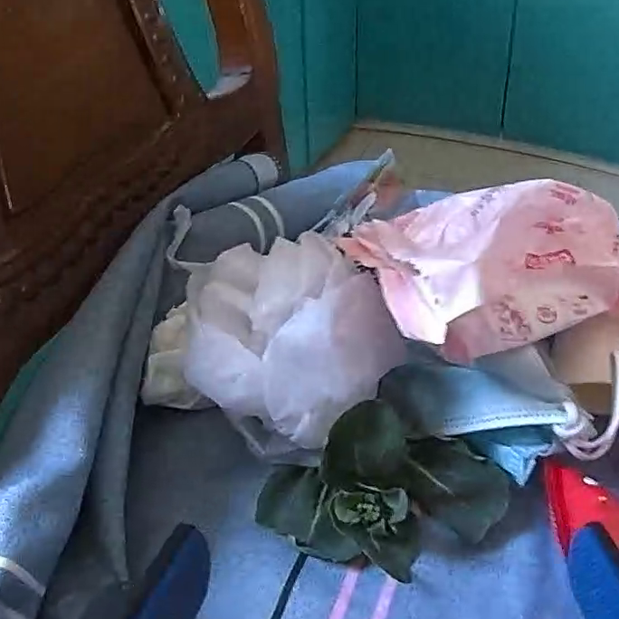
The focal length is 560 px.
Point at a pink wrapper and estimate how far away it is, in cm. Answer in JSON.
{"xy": [487, 271], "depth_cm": 16.1}
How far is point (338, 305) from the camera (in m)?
0.176
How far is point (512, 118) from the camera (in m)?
1.380
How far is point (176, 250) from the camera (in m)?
0.236
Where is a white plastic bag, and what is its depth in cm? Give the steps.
Pixel: (296, 337)
Edge pixels: (214, 402), (354, 266)
Span in the image = √((354 − 214)² + (402 − 266)²) = 195 px
Physical span ≈ 6.6 cm
Distance from the camera = focal length × physical span ÷ span in the image = 560 × 6.6 ÷ 195 = 19.0 cm
